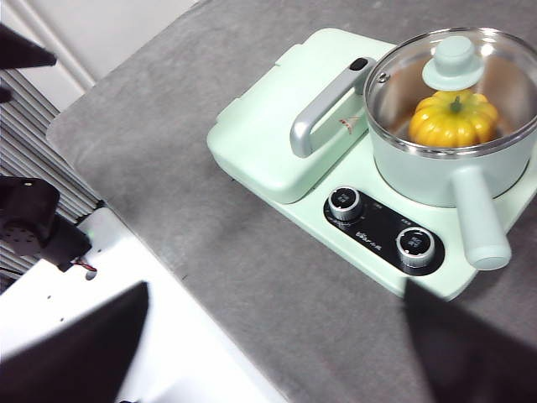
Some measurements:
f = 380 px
### What's the along-axis gap between the gripper tips and the yellow pumpkin? (Unit: metres)
0.27

### What's the along-axis gap between the gripper tips and the chrome handle at pixel column 353, row 75? (Unit: metres)
0.34

### Where is the chrome handle at pixel column 353, row 75 left-right relative to the gripper fingers, and how far? (Unit: metres) Count right as positive.
+0.09

### Relative to the hand, does the yellow pumpkin fall on the left or right?
right

### Looking through the wrist camera, do I go up or down to face the yellow pumpkin head-on?
up

